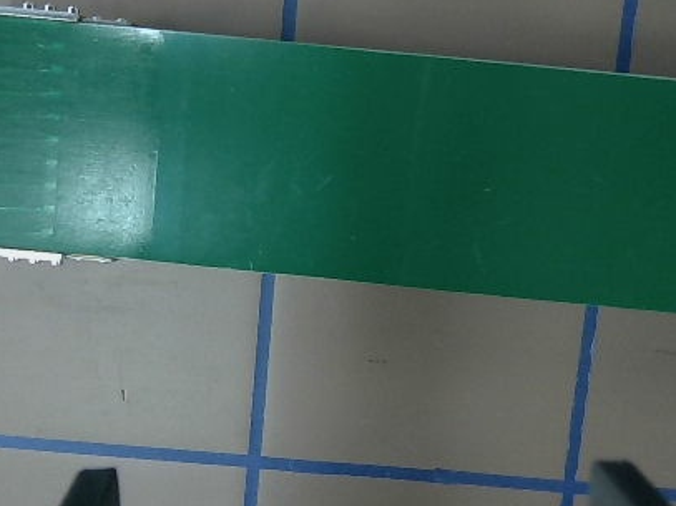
camera depth of the surface at (x=670, y=360) (inches)	23
camera depth of the surface at (x=301, y=72) (inches)	19
camera depth of the surface at (x=409, y=239) (inches)	19
camera depth of the surface at (x=426, y=367) (inches)	23
camera depth of the surface at (x=497, y=17) (inches)	21
camera depth of the surface at (x=344, y=266) (inches)	20
the surface at (x=651, y=437) camera range (inches)	24
3D distance between the surface at (x=670, y=360) and the surface at (x=301, y=72) (inches)	14
